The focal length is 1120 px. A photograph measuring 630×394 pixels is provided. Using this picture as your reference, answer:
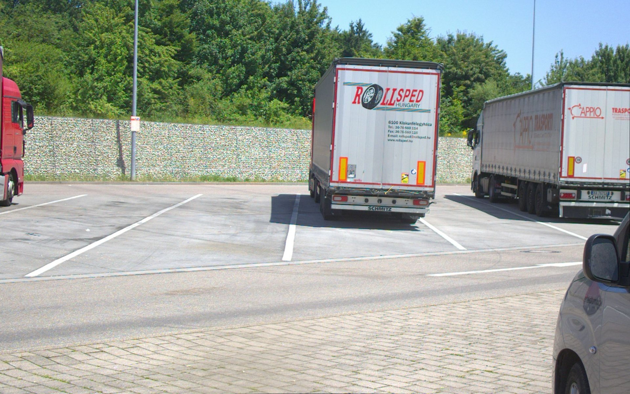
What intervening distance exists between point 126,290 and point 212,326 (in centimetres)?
358

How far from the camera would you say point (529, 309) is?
1151cm

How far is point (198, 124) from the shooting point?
51.3 metres

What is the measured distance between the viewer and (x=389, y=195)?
99.2 ft

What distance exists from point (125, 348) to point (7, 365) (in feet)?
3.61

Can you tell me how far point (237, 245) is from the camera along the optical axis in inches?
847

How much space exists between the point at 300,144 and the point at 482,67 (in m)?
19.2

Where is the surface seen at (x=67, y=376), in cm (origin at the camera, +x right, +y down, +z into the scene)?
(-162, 120, 743)

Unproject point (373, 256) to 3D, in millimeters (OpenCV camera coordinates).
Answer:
(1096, 1148, 20409)

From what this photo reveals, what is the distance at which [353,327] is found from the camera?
9952mm

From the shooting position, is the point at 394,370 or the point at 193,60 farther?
the point at 193,60

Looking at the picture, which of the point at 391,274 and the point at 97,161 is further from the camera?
the point at 97,161

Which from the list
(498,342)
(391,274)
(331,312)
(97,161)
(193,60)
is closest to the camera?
(498,342)

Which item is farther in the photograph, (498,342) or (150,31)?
(150,31)

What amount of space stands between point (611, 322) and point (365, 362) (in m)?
3.60

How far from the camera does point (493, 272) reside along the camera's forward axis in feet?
56.7

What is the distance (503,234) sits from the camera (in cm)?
2682

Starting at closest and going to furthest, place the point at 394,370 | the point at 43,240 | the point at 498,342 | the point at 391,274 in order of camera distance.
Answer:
1. the point at 394,370
2. the point at 498,342
3. the point at 391,274
4. the point at 43,240

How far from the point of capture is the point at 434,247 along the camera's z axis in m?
22.9

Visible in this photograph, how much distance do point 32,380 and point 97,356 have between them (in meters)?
0.78

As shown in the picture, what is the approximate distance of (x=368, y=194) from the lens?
2804 cm

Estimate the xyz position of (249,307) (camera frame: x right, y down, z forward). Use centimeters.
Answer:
(-69, 124, 1225)

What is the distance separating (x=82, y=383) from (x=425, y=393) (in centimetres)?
222
